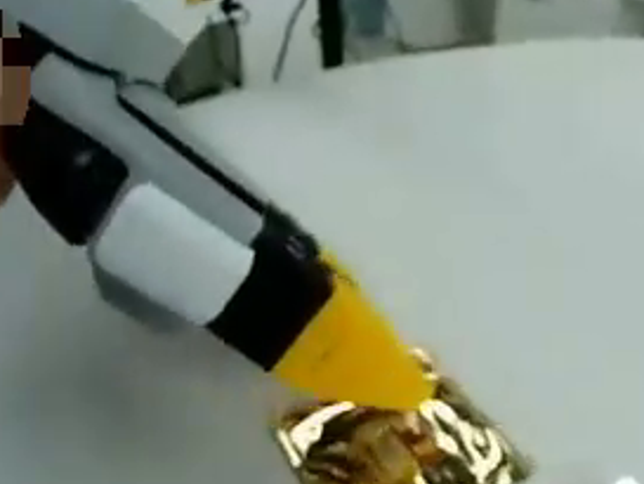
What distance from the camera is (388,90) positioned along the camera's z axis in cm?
43.8

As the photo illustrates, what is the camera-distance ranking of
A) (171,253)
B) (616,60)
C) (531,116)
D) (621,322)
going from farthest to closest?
(616,60), (531,116), (621,322), (171,253)

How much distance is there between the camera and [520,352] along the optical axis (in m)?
0.173

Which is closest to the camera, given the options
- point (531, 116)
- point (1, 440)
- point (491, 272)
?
point (1, 440)

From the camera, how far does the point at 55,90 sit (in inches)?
3.68

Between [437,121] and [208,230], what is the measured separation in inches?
11.87

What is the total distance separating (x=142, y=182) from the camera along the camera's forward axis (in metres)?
0.096

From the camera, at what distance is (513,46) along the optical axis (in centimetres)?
59.0

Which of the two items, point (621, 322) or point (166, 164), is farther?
point (621, 322)

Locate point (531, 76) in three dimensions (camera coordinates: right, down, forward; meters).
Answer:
(0.214, -0.178, 0.467)

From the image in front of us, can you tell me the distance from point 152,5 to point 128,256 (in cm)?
6.0

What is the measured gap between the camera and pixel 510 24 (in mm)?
2396

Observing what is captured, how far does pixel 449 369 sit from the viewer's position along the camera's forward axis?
6.73 inches

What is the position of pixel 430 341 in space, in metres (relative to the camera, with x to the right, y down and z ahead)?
(0.041, 0.038, 0.183)

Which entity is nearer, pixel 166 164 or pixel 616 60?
pixel 166 164

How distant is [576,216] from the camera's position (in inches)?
9.70

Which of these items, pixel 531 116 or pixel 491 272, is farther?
pixel 531 116

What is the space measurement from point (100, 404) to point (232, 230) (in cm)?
11.4

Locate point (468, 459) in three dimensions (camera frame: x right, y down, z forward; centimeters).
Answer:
(4.5, 6.7, 13.9)

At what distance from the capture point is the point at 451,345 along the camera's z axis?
0.180 m

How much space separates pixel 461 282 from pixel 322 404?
86mm

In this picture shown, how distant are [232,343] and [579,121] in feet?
1.195
